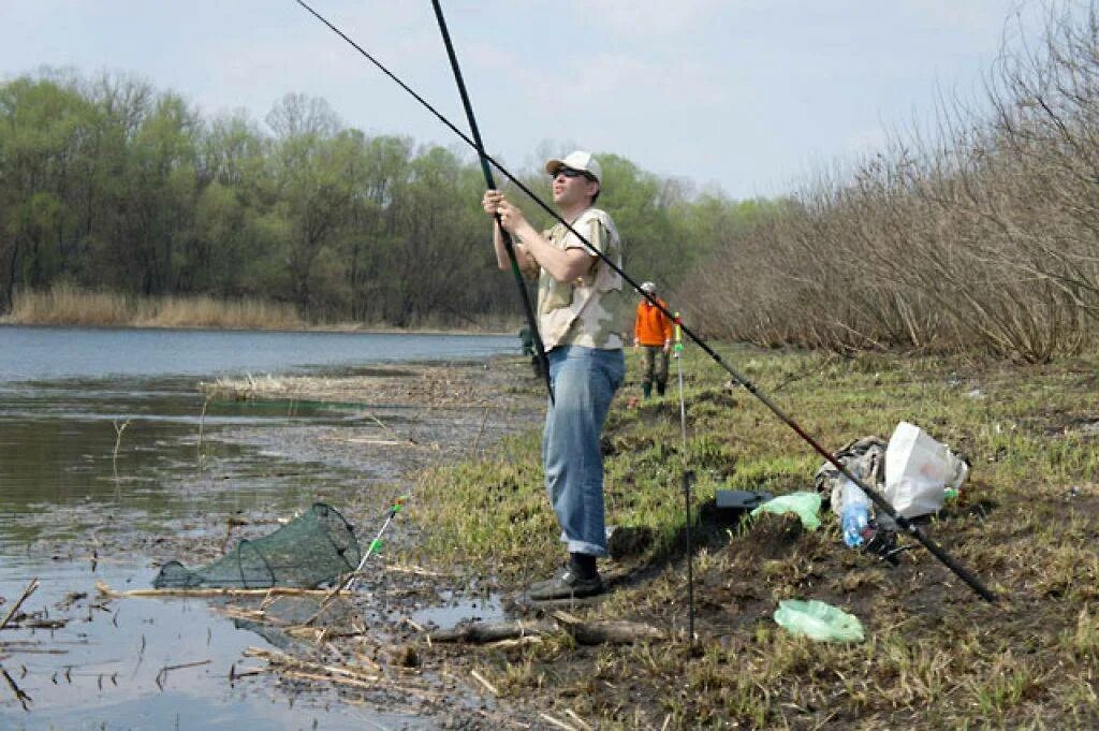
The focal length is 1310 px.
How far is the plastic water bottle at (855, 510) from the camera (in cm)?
621.5
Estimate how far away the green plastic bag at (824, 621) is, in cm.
543.8
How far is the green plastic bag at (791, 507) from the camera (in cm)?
669.5
